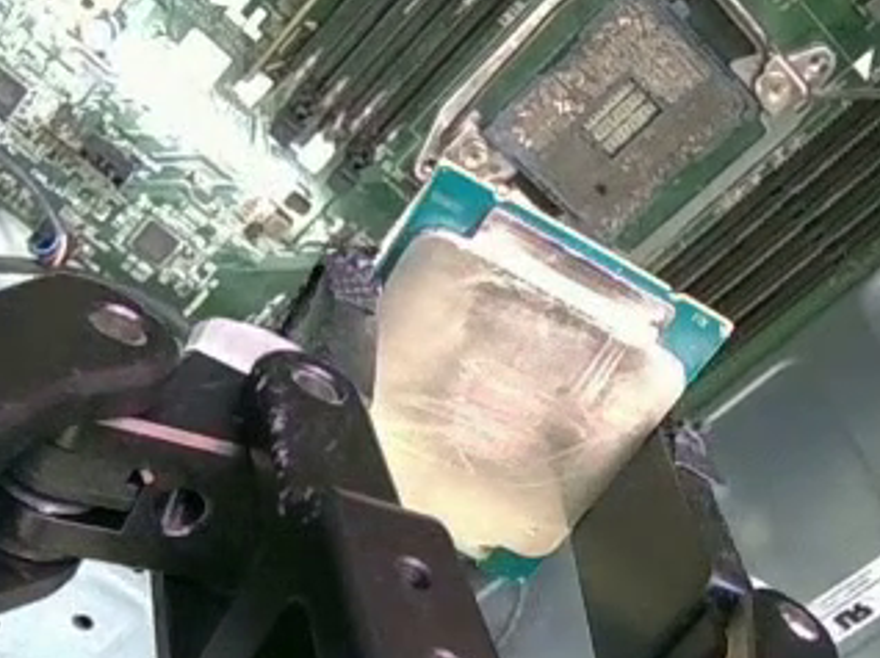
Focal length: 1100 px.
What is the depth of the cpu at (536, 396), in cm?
15.1
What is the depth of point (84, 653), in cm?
31.4
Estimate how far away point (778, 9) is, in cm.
28.8
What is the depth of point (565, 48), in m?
0.293
